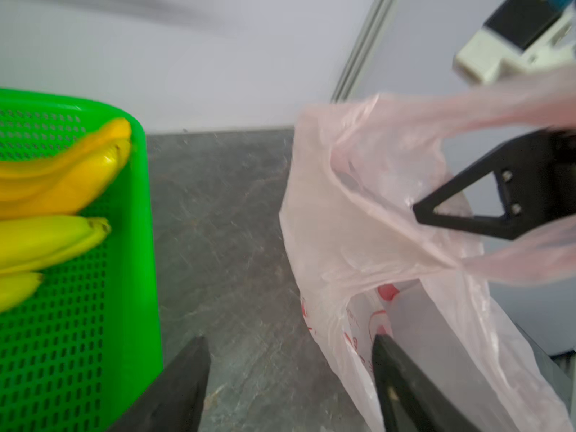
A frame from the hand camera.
Test item: indicate whether the green basket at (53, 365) is located left or right of the gripper. Tell me briefly.

Looks like left.

fingertips to the green basket, forward component along the gripper's pointing direction only? (in centimetres) Roughly is fine. Tell me briefly.

7 centimetres or so.

In camera terms, does the TCP go up or down to point at the green basket? Tell me briefly.

Down.

